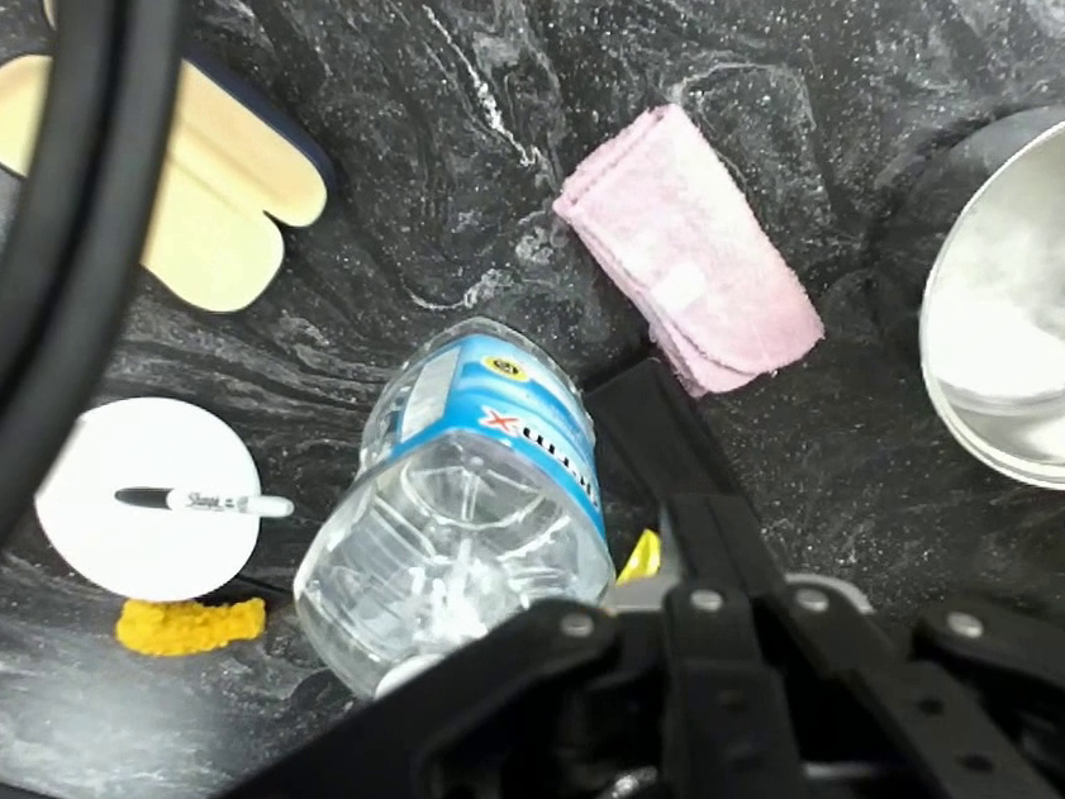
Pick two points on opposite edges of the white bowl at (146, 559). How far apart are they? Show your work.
True size ≈ 11.5 cm
Edge pixels: (89, 579), (220, 421)
Size in pixels = √((220 − 89)² + (579 − 421)²) = 205 px
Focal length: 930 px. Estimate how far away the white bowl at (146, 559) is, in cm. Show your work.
Distance from the camera = focal length × true size ÷ size in pixels = 930 × 11.5 ÷ 205 = 52.2 cm
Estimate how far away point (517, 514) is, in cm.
34.9
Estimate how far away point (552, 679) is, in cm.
11.0
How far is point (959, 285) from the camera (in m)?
0.496
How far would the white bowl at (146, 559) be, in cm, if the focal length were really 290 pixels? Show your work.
Distance from the camera = focal length × true size ÷ size in pixels = 290 × 11.5 ÷ 205 = 16.3 cm
